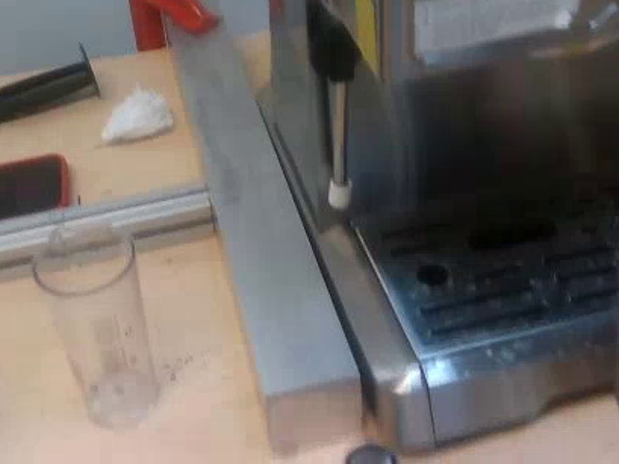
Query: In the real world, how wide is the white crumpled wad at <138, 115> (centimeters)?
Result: 4.9 cm
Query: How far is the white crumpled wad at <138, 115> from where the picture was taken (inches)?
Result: 28.7 in
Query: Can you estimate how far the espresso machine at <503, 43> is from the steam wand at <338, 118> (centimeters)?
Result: 14.5 cm
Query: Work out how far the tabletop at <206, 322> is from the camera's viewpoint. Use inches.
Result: 22.5 in
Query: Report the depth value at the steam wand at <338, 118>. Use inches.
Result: 19.7 in
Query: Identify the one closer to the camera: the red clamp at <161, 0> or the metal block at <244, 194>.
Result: the metal block
